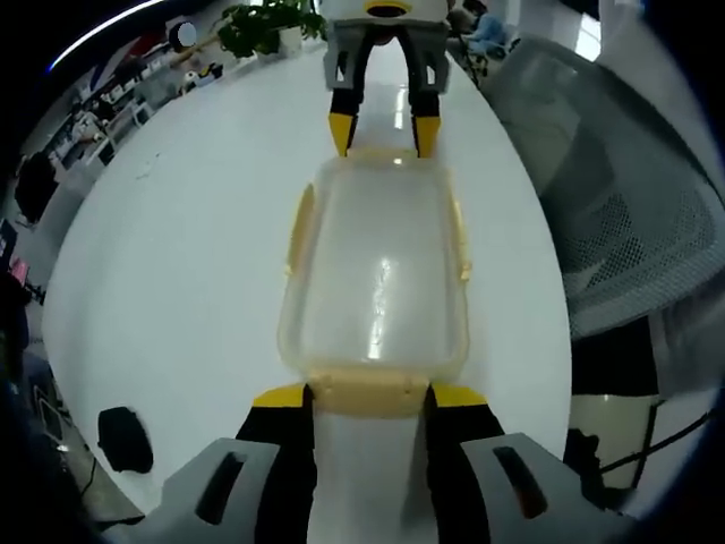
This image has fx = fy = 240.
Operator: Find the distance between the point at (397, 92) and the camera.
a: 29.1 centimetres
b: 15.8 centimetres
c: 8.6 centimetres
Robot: a
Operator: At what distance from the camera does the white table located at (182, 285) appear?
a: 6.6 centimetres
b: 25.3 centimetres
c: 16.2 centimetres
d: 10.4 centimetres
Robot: c
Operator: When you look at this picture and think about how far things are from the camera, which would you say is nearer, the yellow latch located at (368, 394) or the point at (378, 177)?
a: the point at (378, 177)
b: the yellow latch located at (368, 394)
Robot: b
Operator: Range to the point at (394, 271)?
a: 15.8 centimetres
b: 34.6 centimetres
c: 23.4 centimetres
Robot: a
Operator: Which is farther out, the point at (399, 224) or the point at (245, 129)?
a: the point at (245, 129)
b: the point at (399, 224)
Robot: a
